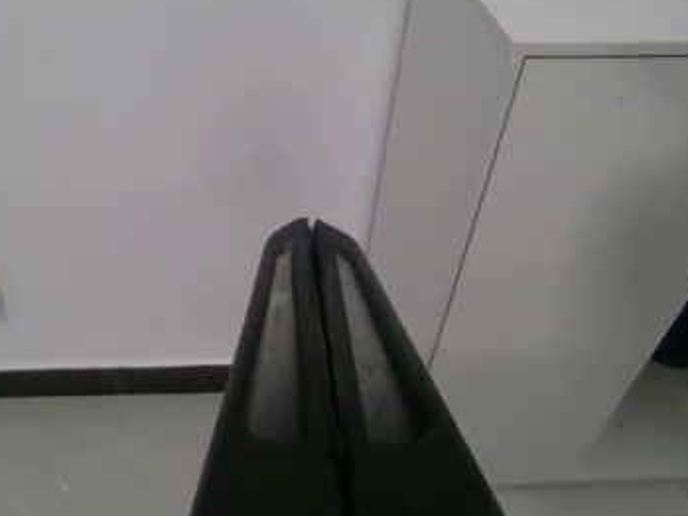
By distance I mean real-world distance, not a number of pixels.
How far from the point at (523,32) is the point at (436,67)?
15.4 cm.

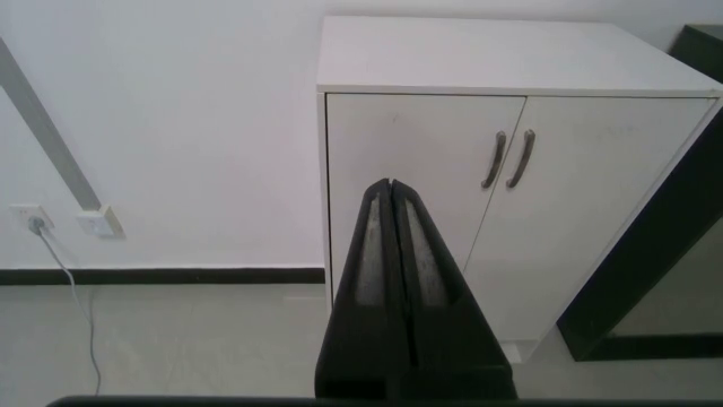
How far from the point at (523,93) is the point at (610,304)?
60.8 cm.

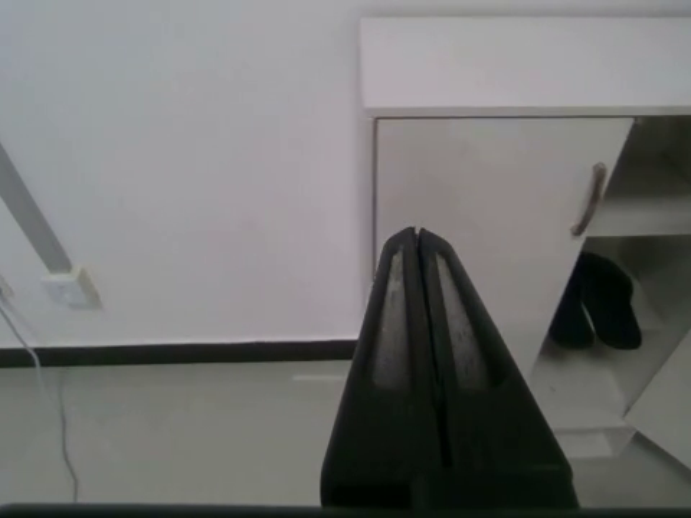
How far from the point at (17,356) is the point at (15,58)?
69.6 cm.

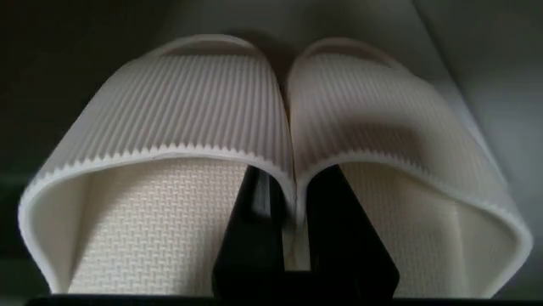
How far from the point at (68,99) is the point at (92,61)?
4.1 cm.

